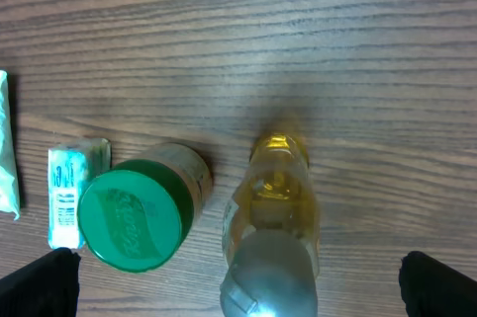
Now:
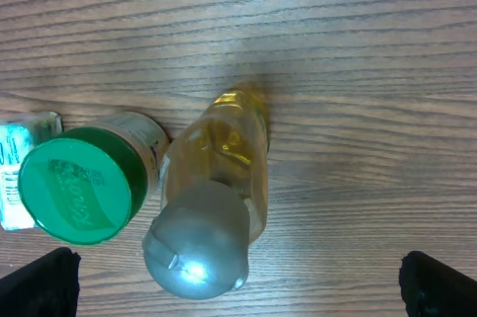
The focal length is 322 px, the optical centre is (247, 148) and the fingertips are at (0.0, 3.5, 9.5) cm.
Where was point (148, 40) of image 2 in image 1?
[200, 80]
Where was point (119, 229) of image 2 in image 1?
[166, 260]
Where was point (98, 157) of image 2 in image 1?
[154, 190]
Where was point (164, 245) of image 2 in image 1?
[245, 292]
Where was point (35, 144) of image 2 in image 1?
[89, 170]
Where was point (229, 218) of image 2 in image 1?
[298, 268]
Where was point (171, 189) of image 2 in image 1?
[238, 233]
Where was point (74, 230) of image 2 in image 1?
[123, 257]
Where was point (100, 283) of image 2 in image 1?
[126, 307]
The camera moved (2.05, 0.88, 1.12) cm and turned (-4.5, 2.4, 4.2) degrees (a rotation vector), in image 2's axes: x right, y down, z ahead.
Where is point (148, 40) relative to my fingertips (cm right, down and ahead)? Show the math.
In image 1: (200, 80)
Lens distortion: small
Without the rotation = (200, 80) rotated by (4.5, -2.4, -4.2) degrees = (179, 57)
Disparity in x = 179 - 148 = 31 px
Pixels from centre = 179 - 247 = -68 px
Depth = (focal length * move right - pixels from centre * move ahead) / disparity = (322 * 2.05 - (-68) * 1.12) / 31 = (660.1 - (-76.16)) / 31 = 736.26 / 31 = 23.8 cm
Right of the camera = (x - centre x) * depth / focal length = (148 - 247) * 23.8 / 322 = -7.3 cm
Down from the camera = (y - centre y) * depth / focal length = (40 - 148) * 23.8 / 322 = -8.0 cm
From the fingertips = (right, down, depth) - fingertips = (-7.3, -8.0, 23.8) - (0.0, 3.5, 9.5) = (-7.3, -11.5, 14.3) cm
If I closed now, would that point be between the fingertips? no
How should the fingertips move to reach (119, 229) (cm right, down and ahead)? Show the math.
In image 1: (166, 260)
Lens distortion: small
Without the rotation = (166, 260) rotated by (4.5, -2.4, -4.2) degrees = (161, 239)
Disparity in x = 161 - 119 = 42 px
Pixels from centre = 161 - 247 = -86 px
Depth = (focal length * move right - pixels from centre * move ahead) / disparity = (322 * 2.05 - (-86) * 1.12) / 42 = (660.1 - (-96.32)) / 42 = 756.42 / 42 = 18.0 cm
Right of the camera = (x - centre x) * depth / focal length = (119 - 247) * 18.0 / 322 = -7.2 cm
Down from the camera = (y - centre y) * depth / focal length = (229 - 148) * 18.0 / 322 = 4.5 cm
From the fingertips = (right, down, depth) - fingertips = (-7.2, 4.5, 18.0) - (0.0, 3.5, 9.5) = (-7.2, 1.0, 8.5) cm
If I closed now, would that point be between the fingertips? no
